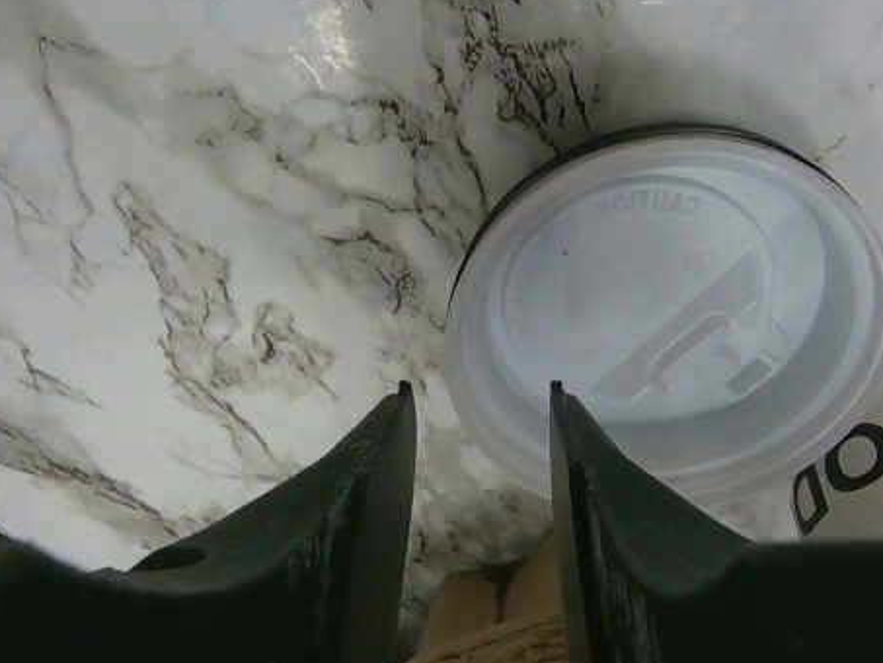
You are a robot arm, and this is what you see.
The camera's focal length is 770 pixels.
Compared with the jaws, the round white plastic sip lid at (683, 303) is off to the right.
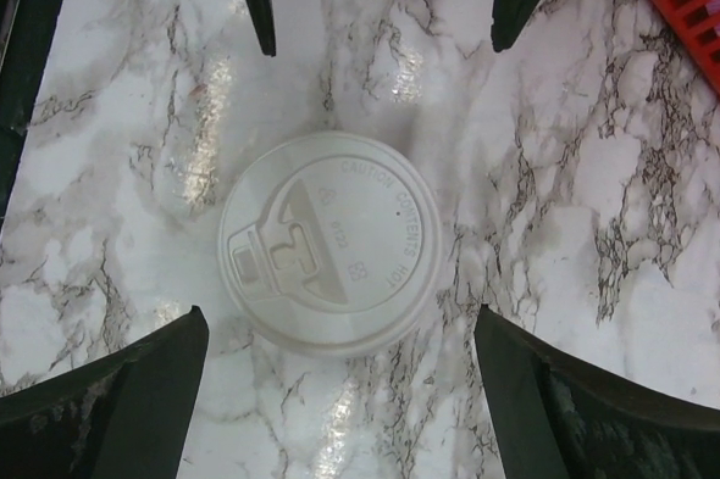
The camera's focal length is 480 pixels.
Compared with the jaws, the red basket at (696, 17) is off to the right.
